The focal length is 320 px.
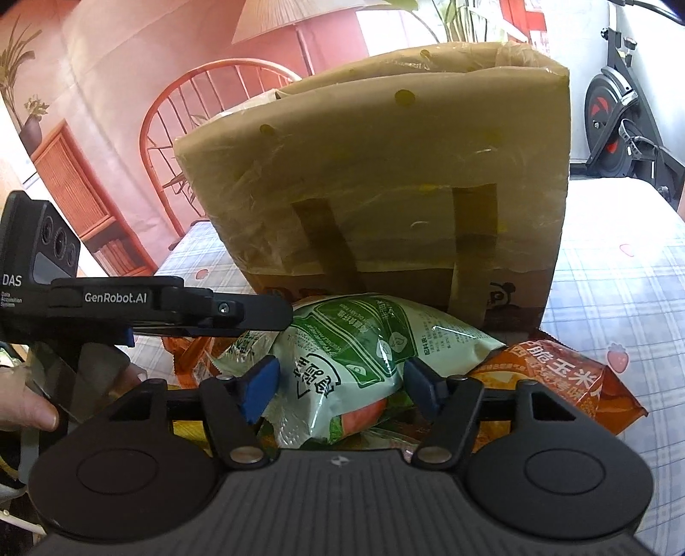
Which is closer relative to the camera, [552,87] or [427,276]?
[552,87]

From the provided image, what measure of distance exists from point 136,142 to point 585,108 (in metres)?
1.70

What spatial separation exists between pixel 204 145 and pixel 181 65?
0.42 m

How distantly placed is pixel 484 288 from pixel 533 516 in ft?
0.67

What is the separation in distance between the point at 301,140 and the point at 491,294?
0.17 meters

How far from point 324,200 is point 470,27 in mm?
508

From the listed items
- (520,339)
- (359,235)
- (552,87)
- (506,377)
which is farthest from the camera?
(520,339)

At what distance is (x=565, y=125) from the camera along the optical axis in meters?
0.12

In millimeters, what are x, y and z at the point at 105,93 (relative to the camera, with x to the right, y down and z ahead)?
(-480, -391, 436)

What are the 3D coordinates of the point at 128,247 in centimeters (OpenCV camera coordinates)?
(-54.2, -9.3, 69.4)

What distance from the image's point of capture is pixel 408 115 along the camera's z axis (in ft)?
0.49

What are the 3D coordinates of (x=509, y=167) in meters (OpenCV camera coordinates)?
(0.095, -0.065, 0.152)

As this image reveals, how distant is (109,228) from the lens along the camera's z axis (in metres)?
0.65

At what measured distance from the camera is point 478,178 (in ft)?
0.54

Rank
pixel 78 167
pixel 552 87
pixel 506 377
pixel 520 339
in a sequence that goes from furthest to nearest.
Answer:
pixel 78 167
pixel 520 339
pixel 506 377
pixel 552 87

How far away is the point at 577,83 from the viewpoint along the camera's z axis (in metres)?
0.95

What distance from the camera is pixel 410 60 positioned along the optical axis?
0.904 feet

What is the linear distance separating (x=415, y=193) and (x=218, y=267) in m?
0.39

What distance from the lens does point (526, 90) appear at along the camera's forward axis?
11.8 cm

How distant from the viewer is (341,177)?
19.3cm

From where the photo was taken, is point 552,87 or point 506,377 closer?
point 552,87

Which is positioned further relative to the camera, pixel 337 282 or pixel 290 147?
pixel 337 282

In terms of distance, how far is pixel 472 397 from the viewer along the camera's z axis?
0.252 feet
